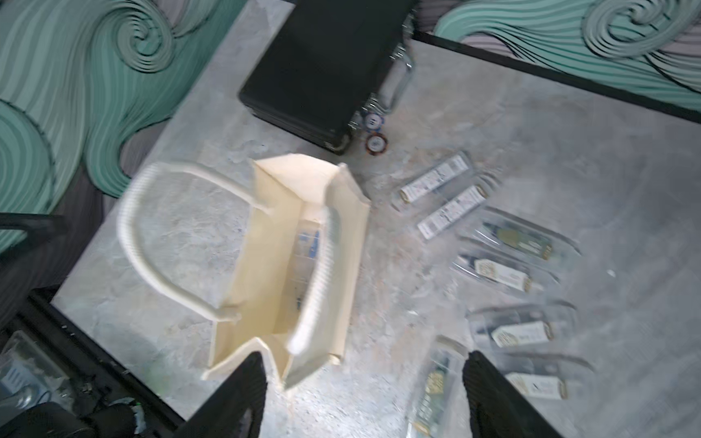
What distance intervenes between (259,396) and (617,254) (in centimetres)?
48.7

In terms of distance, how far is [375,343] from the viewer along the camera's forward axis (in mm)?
396

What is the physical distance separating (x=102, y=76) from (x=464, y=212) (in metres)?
0.659

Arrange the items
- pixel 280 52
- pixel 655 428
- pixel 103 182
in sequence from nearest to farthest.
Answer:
pixel 655 428
pixel 280 52
pixel 103 182

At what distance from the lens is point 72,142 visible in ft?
1.610

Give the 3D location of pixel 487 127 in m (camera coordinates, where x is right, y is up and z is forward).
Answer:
(0.233, 0.145, 0.455)

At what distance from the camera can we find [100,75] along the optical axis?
489mm

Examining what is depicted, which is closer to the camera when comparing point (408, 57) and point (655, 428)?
point (655, 428)

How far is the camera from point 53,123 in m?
0.463

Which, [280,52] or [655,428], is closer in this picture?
[655,428]

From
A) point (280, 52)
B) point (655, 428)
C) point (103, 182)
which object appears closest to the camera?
point (655, 428)

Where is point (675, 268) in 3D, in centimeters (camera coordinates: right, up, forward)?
(43.6, -6.2, 35.4)

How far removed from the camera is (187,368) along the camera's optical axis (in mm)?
437

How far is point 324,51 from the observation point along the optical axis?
47.4cm

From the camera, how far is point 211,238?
19.00 inches

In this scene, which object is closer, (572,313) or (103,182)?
(572,313)

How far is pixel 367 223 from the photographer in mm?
440

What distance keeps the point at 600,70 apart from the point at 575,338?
0.398 meters

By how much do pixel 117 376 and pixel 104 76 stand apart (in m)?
0.477

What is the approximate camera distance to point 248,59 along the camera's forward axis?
572 millimetres

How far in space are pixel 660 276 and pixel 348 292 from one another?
1.386 feet

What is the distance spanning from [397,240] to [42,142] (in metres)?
0.597

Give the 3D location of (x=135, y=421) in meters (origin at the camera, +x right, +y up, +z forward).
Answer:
(-0.311, -0.273, 0.413)
